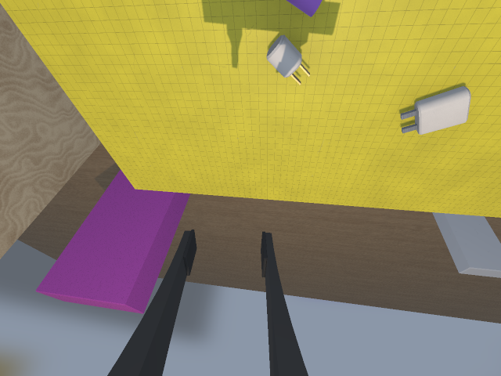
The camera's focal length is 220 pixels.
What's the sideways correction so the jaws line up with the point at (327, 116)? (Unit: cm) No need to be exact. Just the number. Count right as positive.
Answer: 12
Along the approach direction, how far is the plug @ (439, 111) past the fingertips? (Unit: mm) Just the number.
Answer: 155
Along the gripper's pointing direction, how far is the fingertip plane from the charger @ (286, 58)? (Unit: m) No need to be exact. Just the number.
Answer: 0.16
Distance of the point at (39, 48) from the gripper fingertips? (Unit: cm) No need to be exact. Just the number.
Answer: 35
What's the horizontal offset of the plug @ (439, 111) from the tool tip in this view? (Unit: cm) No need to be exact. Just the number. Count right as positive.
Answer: 22
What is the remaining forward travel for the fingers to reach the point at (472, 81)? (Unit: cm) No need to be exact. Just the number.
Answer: 16
